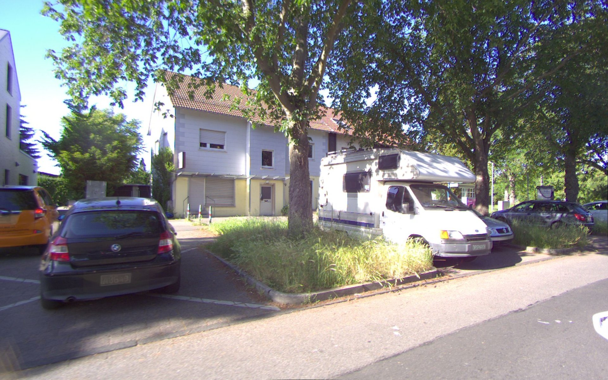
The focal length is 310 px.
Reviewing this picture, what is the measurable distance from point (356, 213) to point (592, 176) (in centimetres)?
5859

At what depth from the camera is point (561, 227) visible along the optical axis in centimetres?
1061

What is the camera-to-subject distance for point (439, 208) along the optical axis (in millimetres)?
7119

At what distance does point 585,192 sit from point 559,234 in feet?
170

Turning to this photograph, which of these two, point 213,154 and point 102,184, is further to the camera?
point 213,154

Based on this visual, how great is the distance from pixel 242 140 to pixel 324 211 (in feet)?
43.1

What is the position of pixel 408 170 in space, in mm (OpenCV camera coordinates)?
(2351, -489, 7187)

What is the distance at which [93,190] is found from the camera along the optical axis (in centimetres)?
1701

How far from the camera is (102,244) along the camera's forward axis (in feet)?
13.0

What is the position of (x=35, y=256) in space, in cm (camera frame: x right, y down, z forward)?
(-611, 140, 704)

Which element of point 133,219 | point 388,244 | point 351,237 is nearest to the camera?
point 133,219

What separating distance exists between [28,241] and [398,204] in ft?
28.5

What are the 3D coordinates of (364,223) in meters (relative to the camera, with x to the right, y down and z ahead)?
(1.58, 0.82, 8.54)

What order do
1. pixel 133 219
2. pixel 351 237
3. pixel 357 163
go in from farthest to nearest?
pixel 357 163
pixel 351 237
pixel 133 219

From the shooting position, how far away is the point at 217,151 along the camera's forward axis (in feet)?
67.7

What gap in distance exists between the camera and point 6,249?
7.64m

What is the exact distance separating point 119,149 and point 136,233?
15.8 meters

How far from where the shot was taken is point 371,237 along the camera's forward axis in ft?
24.6

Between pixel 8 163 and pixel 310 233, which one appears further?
pixel 8 163

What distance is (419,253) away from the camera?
6.31 metres

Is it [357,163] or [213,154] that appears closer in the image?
[357,163]

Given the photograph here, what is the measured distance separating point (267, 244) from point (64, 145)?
51.3ft

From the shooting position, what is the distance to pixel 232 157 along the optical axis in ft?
69.6
